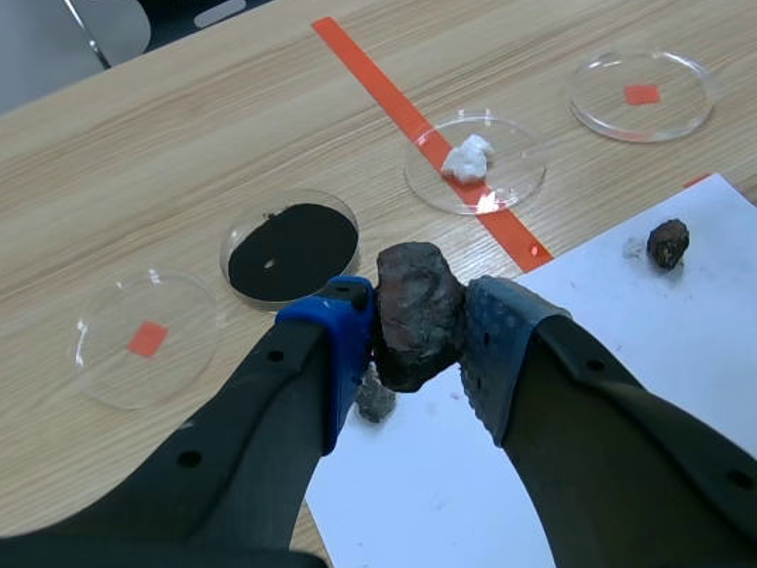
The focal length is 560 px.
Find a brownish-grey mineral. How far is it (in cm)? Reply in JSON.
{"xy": [668, 241], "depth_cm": 28.8}
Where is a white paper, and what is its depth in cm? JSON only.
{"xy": [425, 513], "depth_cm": 24.9}
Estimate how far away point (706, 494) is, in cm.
6.8
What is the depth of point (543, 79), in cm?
39.8
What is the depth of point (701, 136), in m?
0.35
